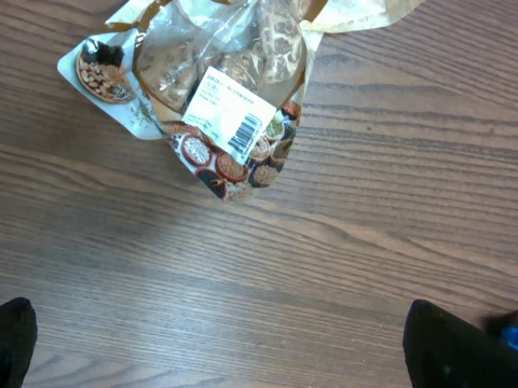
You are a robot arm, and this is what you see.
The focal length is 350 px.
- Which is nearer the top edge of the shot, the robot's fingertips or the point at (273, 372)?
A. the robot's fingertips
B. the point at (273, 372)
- A.
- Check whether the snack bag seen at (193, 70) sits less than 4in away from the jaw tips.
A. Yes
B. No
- B.
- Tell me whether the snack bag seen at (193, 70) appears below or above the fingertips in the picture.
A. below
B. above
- B.
